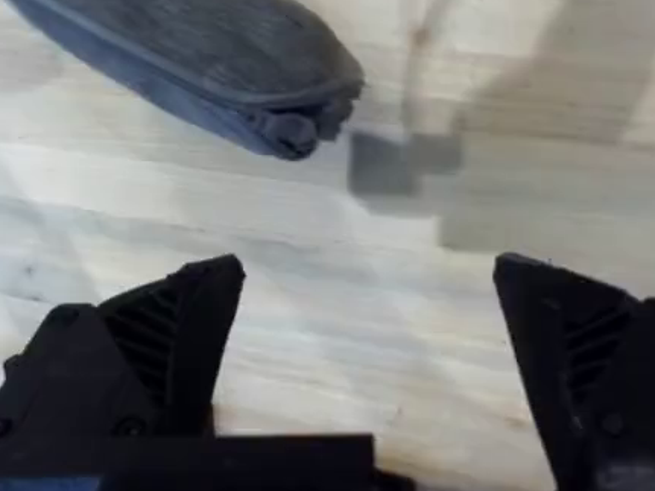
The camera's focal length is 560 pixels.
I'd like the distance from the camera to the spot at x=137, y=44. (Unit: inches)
11
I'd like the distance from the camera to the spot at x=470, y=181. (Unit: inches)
13
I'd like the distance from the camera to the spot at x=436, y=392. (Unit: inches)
16
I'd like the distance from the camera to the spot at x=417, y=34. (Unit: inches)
13
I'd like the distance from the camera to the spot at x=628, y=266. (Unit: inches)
13
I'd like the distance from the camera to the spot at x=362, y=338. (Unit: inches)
16
